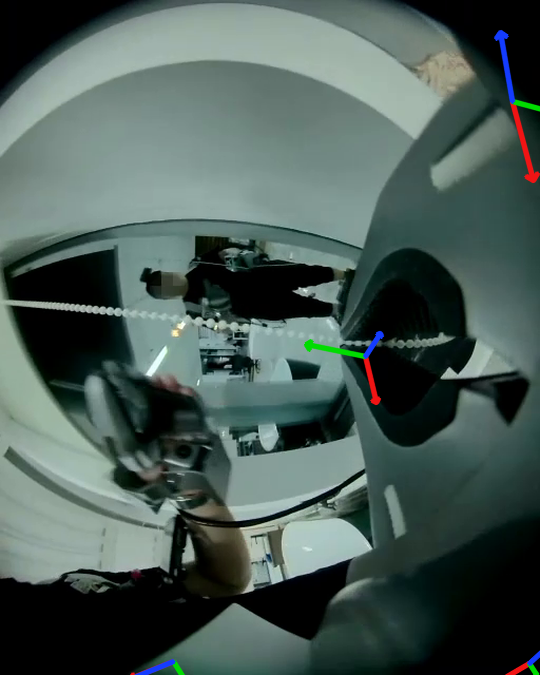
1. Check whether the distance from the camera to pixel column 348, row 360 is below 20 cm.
yes
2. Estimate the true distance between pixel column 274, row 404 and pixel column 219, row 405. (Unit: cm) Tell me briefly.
Around 27.5 cm, point to point.
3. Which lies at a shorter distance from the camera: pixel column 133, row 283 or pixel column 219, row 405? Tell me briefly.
Going with pixel column 219, row 405.
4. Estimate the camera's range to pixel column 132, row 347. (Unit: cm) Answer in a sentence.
That's 206.1 cm.
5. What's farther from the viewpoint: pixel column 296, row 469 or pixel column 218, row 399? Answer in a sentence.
Pixel column 218, row 399, it's more distant.
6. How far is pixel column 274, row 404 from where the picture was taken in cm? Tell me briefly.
77.6 cm or so.
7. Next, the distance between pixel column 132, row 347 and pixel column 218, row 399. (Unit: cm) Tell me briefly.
~227.6 cm
